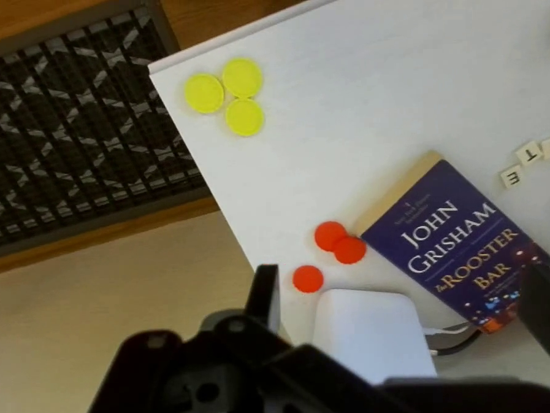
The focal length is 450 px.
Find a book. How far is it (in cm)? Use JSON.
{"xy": [444, 240], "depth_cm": 41.5}
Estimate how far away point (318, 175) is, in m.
0.414
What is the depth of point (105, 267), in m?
1.098
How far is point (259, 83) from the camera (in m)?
0.370
